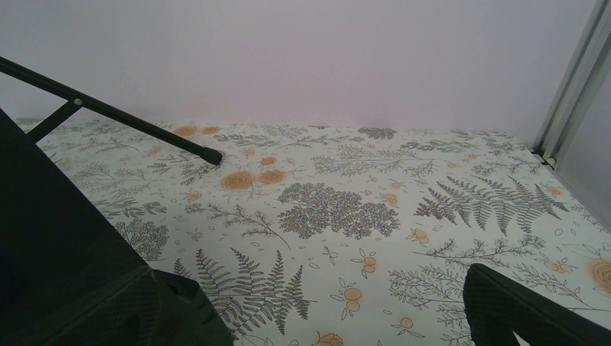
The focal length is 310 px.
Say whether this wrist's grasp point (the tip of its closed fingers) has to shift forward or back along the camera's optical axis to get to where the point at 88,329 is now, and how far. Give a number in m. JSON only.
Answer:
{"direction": "back", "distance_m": 0.028}

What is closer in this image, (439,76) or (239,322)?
(239,322)

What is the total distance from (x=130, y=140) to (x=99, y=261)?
1.347 ft

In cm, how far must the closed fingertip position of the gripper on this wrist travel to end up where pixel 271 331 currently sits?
14.4

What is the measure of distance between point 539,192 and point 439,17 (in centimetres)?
24.1

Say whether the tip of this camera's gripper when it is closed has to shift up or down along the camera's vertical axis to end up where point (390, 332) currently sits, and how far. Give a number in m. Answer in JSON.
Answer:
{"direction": "down", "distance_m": 0.074}

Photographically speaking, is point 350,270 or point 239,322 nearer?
point 239,322

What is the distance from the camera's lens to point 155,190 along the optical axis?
1.178 feet

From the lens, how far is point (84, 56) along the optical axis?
47.6 centimetres

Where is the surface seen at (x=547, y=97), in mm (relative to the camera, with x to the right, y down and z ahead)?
(336, -109, 426)

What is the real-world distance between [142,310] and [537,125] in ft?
1.773

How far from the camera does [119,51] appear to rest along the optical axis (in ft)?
1.525

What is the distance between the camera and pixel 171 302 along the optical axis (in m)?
0.149

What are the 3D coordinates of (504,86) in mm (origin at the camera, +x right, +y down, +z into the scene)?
(274, -123, 425)

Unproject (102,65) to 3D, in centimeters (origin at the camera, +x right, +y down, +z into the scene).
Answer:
(-32.0, -17.3, 48.0)

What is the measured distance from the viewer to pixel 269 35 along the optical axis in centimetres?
42.6

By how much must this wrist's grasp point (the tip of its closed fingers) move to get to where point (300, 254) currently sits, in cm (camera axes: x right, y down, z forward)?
(-0.8, 3.5, 17.9)

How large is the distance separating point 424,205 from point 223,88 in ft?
1.116

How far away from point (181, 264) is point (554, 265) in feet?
1.033

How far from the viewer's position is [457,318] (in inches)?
8.63

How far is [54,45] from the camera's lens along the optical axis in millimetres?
471

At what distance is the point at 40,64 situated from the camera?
1.619 feet

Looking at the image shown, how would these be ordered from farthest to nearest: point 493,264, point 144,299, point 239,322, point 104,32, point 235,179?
point 104,32
point 235,179
point 493,264
point 239,322
point 144,299

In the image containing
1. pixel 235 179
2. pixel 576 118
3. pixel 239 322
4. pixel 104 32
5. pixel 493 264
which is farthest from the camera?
pixel 104 32

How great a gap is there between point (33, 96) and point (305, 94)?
0.476 m

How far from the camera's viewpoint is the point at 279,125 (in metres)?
0.501
